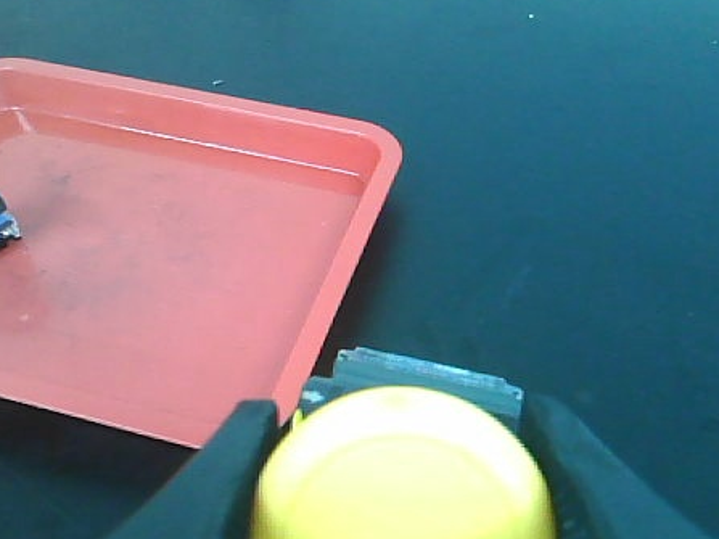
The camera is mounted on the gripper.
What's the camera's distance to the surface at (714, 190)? ~539 mm
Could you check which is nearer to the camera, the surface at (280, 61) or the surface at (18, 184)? The surface at (18, 184)
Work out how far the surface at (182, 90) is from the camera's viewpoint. ~571 mm
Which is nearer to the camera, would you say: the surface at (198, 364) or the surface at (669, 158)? The surface at (198, 364)
